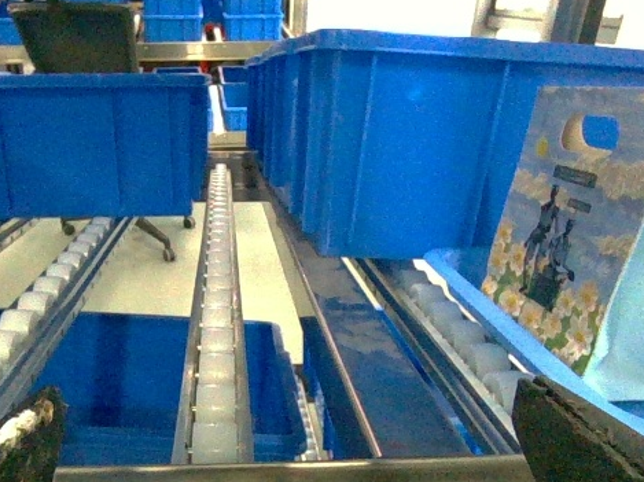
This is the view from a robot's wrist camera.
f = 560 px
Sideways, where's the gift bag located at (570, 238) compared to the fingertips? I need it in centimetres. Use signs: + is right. 17.0
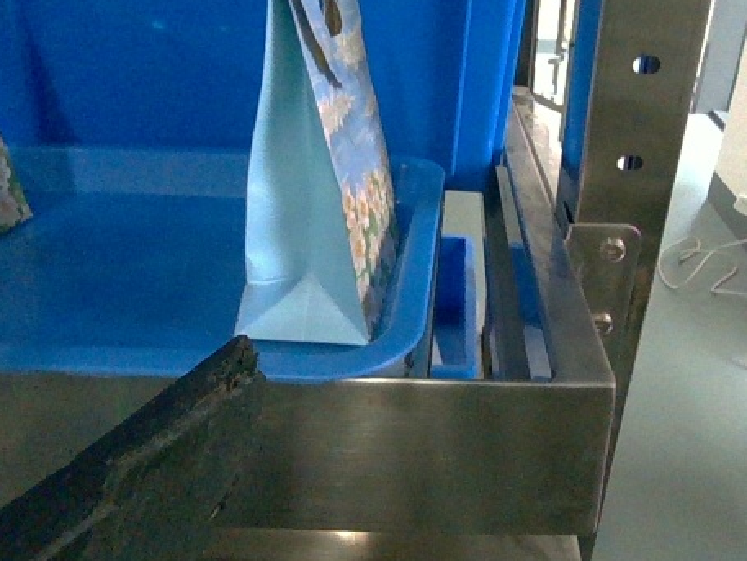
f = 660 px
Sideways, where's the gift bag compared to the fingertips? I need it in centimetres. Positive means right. -7.2
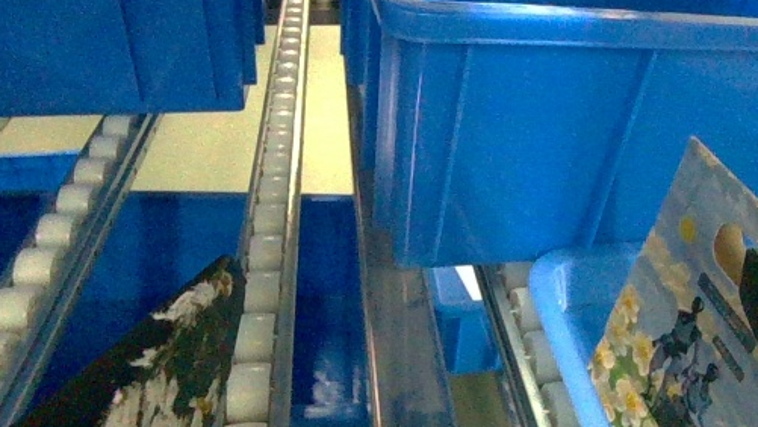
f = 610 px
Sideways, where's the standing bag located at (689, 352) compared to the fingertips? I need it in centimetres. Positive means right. 9.5
